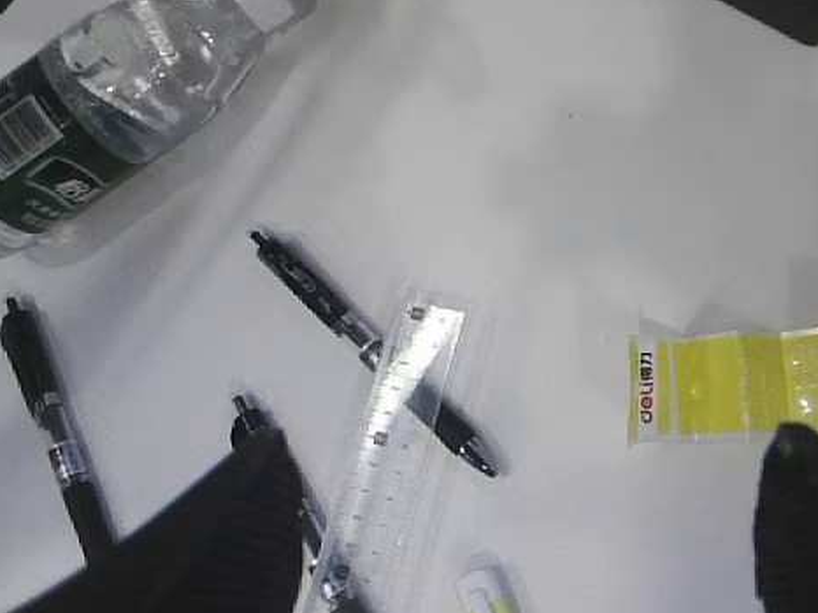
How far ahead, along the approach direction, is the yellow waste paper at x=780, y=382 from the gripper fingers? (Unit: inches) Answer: roughly 6.5 inches
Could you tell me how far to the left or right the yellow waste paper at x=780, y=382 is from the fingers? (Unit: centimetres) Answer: right 9.6 centimetres
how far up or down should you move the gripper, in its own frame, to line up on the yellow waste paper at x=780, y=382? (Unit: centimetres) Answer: down 9.3 centimetres
